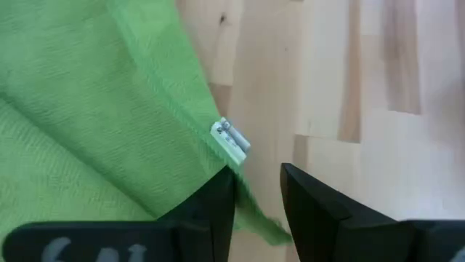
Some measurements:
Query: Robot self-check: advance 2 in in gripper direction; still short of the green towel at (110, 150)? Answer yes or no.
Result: No.
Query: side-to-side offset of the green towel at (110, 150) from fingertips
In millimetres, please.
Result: 81 to the left
